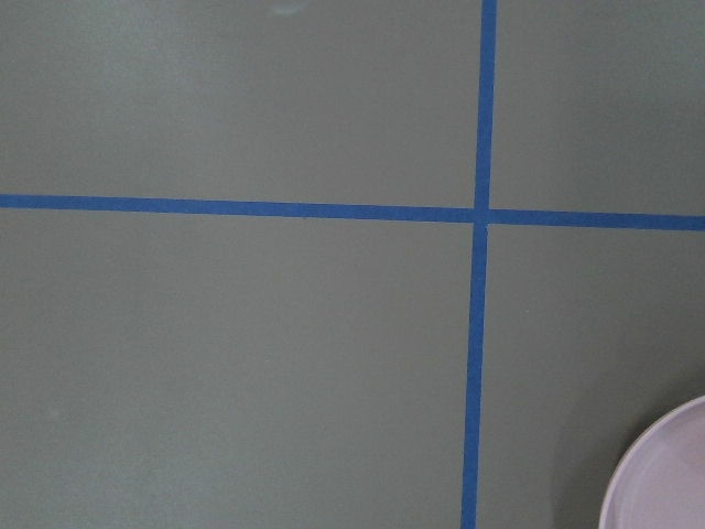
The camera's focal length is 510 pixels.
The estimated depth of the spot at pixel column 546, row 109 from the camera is 35 cm.
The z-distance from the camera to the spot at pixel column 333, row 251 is 36 cm.
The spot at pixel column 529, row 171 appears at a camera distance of 35 cm.
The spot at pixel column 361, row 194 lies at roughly 36 cm from the camera.
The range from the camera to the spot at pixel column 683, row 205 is 34 cm.
